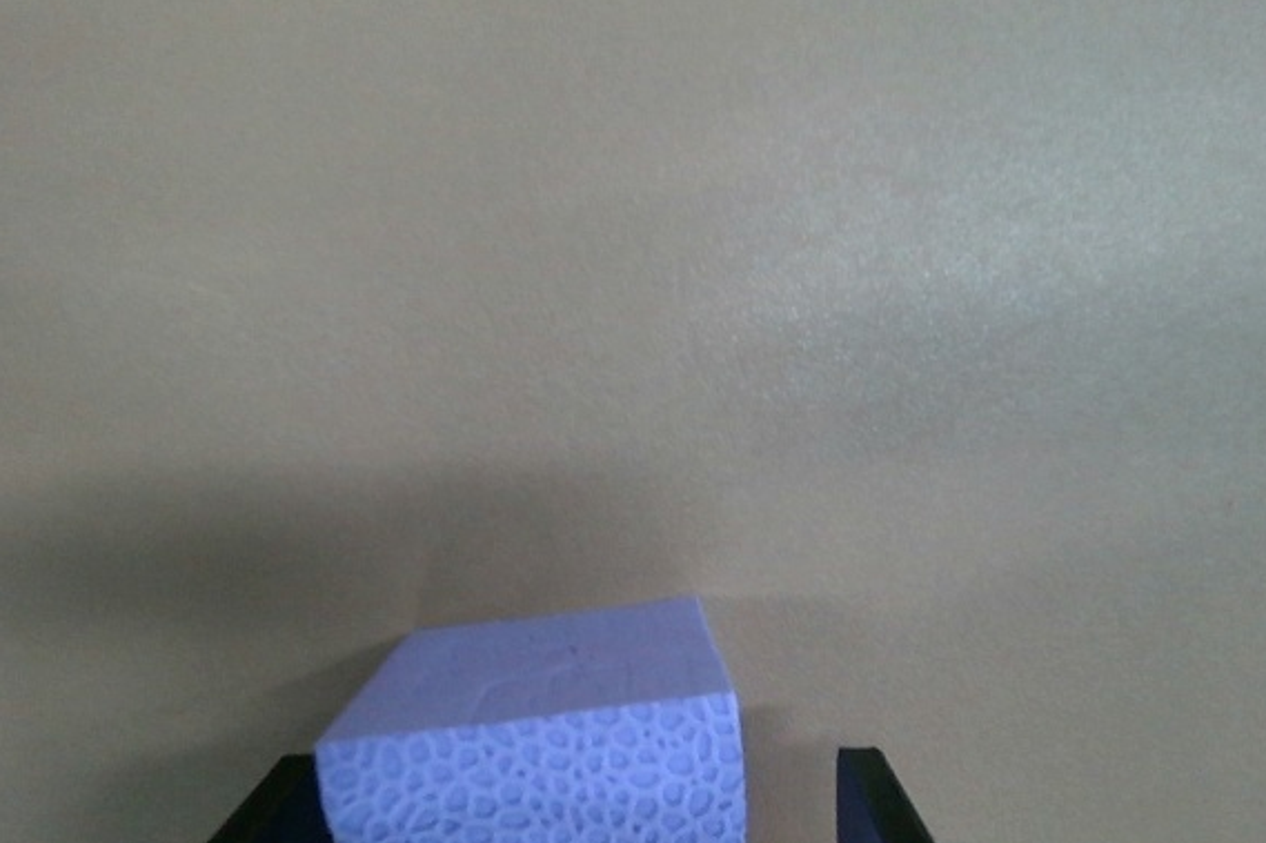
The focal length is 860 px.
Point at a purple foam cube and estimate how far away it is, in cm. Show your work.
Pixel: (535, 777)
Edge pixels: (328, 818), (743, 788)
Apparent size = √((743 - 328)² + (818 - 788)²) = 416 px
Physical size ≈ 5.8 cm
Distance = focal length × physical size / apparent size = 860 × 5.8 / 416 = 12.0 cm
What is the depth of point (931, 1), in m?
0.173
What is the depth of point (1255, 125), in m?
0.176
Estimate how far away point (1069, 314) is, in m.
0.177
